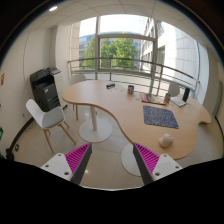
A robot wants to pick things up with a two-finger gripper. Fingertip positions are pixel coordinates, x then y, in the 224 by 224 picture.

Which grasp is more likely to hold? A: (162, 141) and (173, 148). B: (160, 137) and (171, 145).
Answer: B

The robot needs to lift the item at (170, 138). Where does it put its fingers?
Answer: [[160, 137], [171, 145]]

